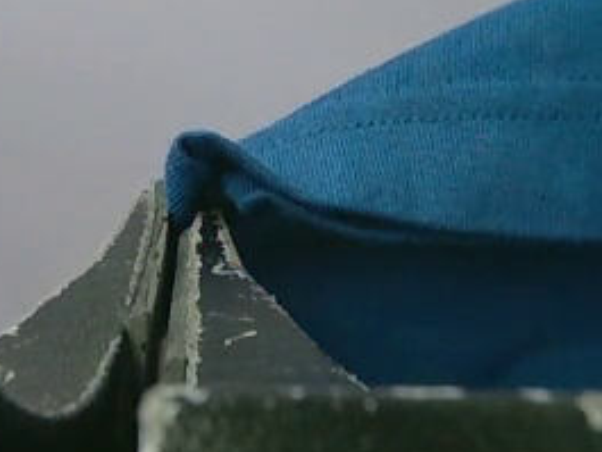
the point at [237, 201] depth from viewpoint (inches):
5.6
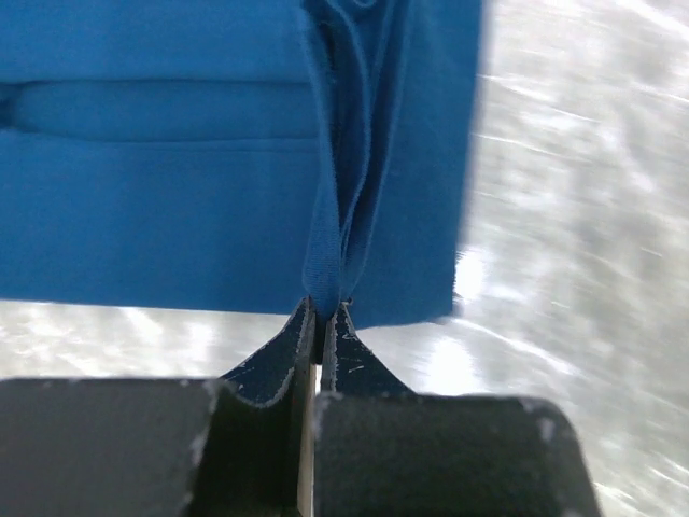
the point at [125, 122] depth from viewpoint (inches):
9.1
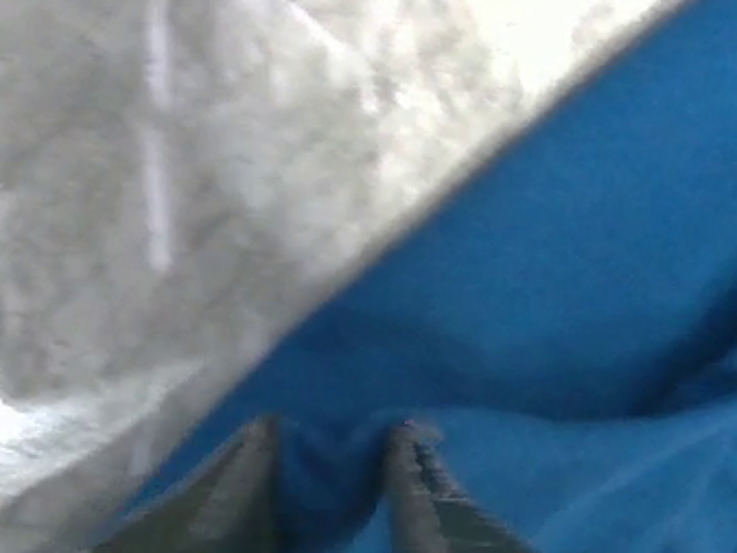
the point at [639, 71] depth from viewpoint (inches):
7.0
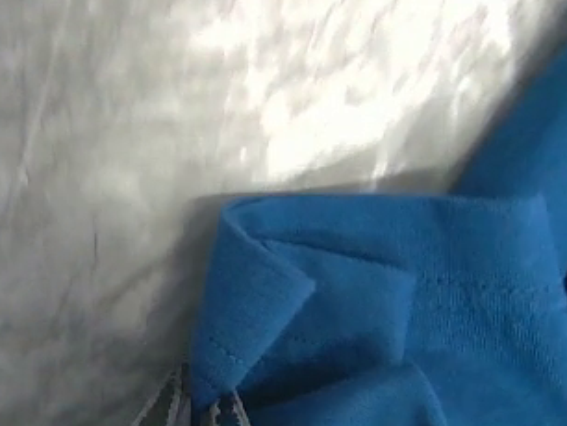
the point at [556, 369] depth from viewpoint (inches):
6.7
